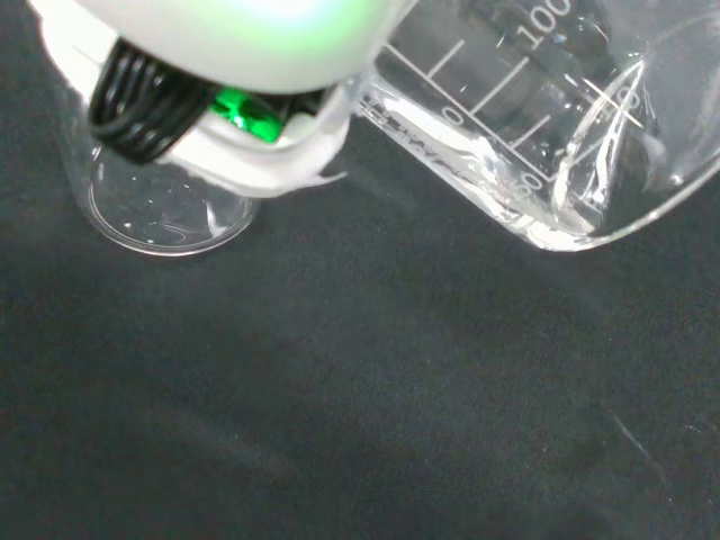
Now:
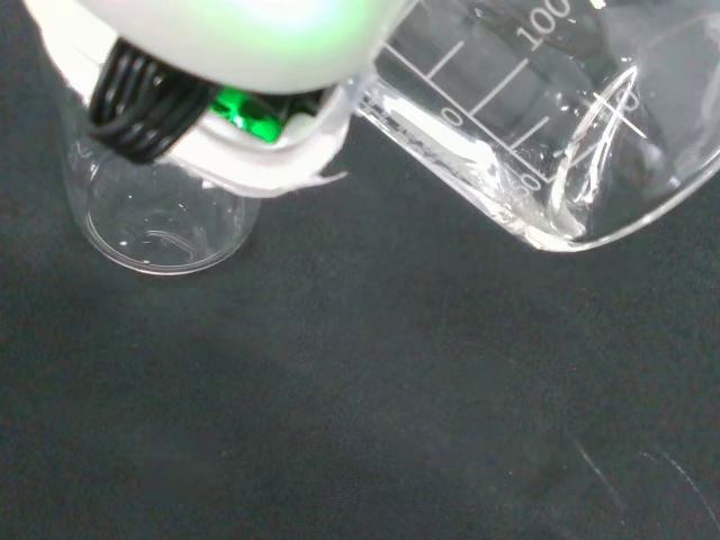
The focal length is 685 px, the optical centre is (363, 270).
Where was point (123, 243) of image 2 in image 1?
[127, 225]
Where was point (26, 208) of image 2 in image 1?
[28, 194]
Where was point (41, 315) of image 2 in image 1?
[44, 300]
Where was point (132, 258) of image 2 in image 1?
[136, 239]
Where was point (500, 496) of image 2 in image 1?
[534, 475]
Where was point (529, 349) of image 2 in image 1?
[558, 321]
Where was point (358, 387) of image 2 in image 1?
[377, 365]
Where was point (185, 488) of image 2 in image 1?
[197, 473]
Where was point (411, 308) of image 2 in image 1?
[430, 283]
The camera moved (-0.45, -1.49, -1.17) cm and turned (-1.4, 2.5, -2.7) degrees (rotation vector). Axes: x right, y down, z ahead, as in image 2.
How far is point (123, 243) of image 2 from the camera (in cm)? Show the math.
In image 1: (127, 225)
Lens distortion: small
With the camera's turn undone = (127, 225) rotated by (1.4, -2.5, 2.7) degrees = (95, 195)
Disparity in y = 195 - 243 = -48 px
Pixels from centre = 195 - 270 = -75 px
Depth = (focal length * move down - pixels from centre * move ahead) / disparity = (685 * (-1.49) - (-75) * (-1.17)) / (-48) = (-1020.65 - 87.75) / (-48) = -1108.4 / (-48) = 23.1 cm
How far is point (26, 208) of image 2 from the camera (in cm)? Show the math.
In image 1: (28, 194)
Lens distortion: small
With the camera's turn undone = (28, 194) rotated by (1.4, -2.5, 2.7) degrees = (-7, 158)
Disparity in y = 158 - 208 = -50 px
Pixels from centre = 158 - 270 = -112 px
Depth = (focal length * move down - pixels from centre * move ahead) / disparity = (685 * (-1.49) - (-112) * (-1.17)) / (-50) = (-1020.65 - 131.04) / (-50) = -1151.69 / (-50) = 23.0 cm
